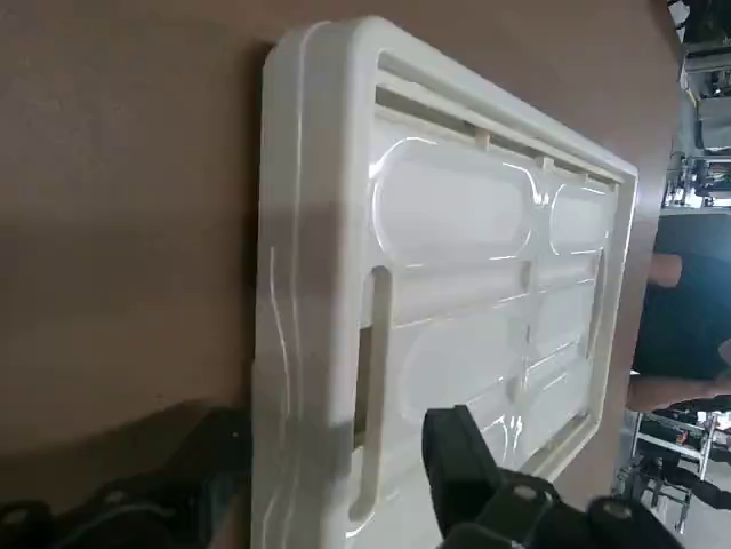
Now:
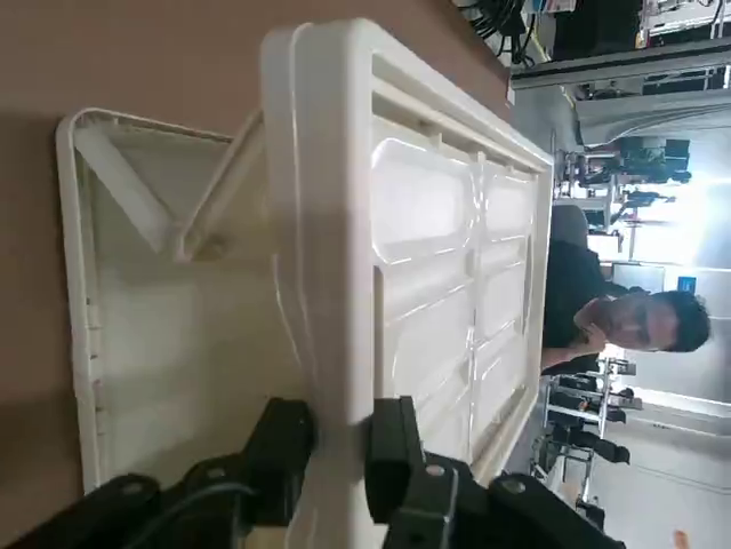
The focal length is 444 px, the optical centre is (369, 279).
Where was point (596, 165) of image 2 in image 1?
[717, 171]
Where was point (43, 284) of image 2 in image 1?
[230, 283]
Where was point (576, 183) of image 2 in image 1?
[692, 191]
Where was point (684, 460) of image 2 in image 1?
out of view
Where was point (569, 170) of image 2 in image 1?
[684, 177]
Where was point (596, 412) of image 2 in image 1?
[697, 448]
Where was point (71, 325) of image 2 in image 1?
[255, 341]
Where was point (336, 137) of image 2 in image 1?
moved
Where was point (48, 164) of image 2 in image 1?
[249, 113]
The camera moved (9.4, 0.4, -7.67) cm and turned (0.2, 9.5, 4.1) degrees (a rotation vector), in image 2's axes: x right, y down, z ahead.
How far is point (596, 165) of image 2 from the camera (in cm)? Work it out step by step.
In image 1: (717, 171)
Lens distortion: small
Corrected for the turn = (717, 171) rotated by (-0.2, -9.5, -4.1) degrees = (603, 164)
Parallax in x = 603 − 596 = 7 px, too small to triangulate
Depth by eye ≈ 608.4 cm
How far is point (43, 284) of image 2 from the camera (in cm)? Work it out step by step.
In image 1: (230, 283)
Lens distortion: small
Corrected for the turn = (230, 283) rotated by (-0.2, -9.5, -4.1) degrees = (145, 298)
Parallax in x = 145 − 43 = 102 px
Pixels from centre = 145 − 369 = -224 px
Depth = (focal length × move right − pixels from centre × move ahead) / parallax = (444 × 9.4 − (-224) × (-7.67)) / 102 = (4173.6 − 1718.08) / 102 = 2455.52 / 102 = 24.1 cm
